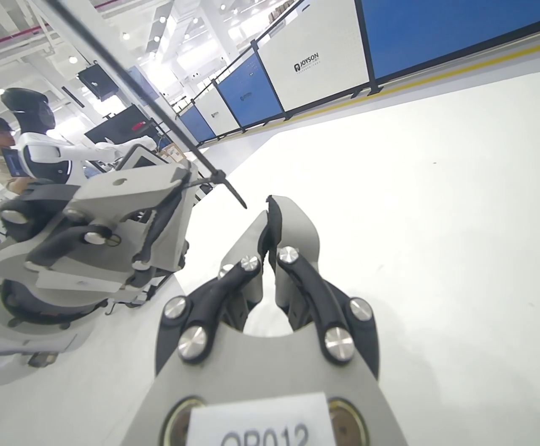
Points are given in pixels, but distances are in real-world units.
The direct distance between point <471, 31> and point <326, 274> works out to 216.6 cm.
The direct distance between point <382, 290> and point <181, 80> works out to 582.5 cm.
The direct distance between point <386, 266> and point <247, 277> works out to 17.9 cm.
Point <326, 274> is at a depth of 23.0 cm.
